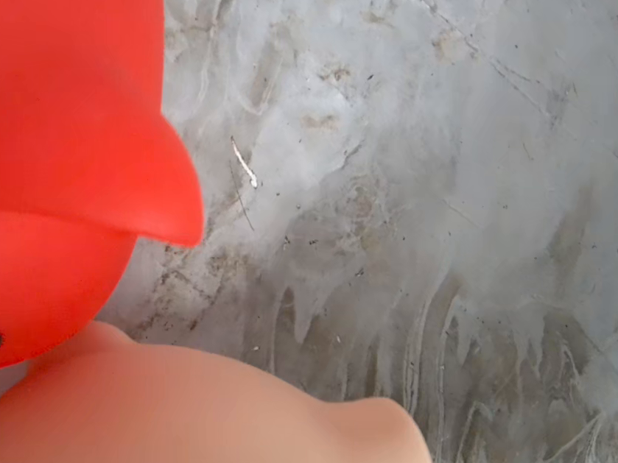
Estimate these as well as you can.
point (300, 260)/point (477, 352) closer to camera: point (300, 260)
farther from camera (point (96, 17) vs point (564, 23)): point (564, 23)
point (474, 12) distance from viewpoint: 11 inches
camera range to point (597, 413): 13 inches
Euclidean distance point (96, 17) to point (477, 352): 9 inches
direct distance point (474, 12)–point (564, 23): 3 inches
range to point (552, 336): 12 inches
